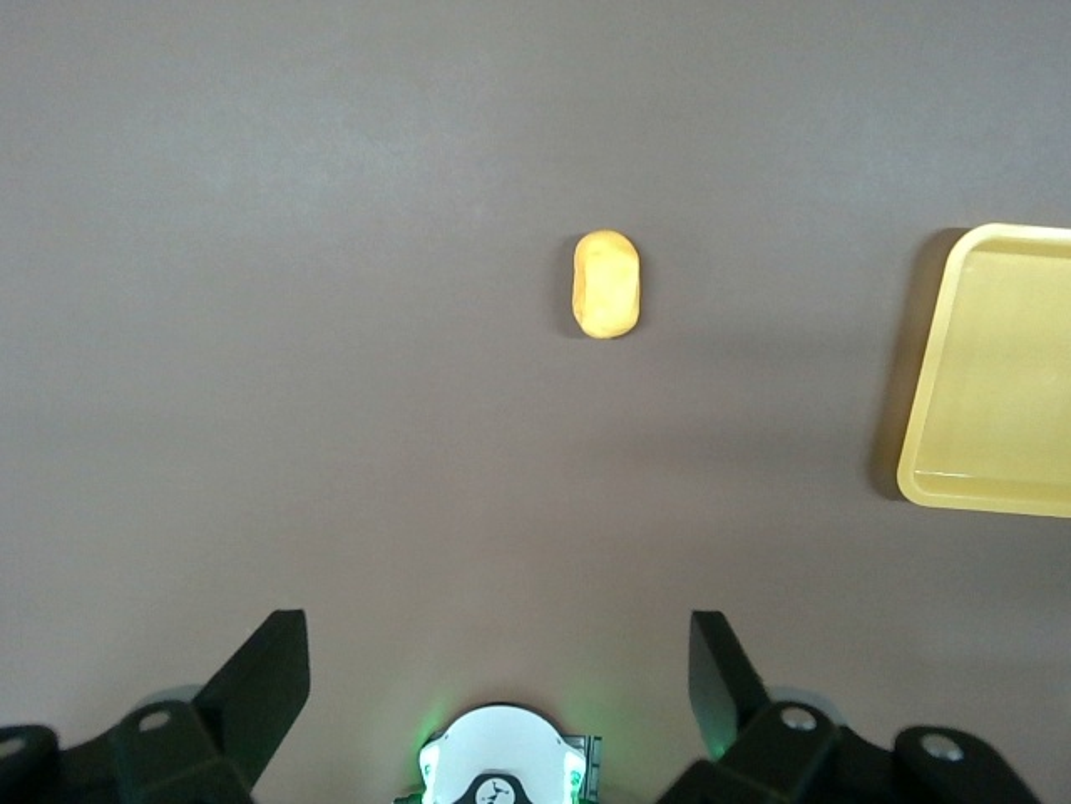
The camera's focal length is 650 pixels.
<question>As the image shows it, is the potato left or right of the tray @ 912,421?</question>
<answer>Left</answer>
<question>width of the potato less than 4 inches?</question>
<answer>Yes</answer>
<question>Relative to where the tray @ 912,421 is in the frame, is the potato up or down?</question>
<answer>Up</answer>
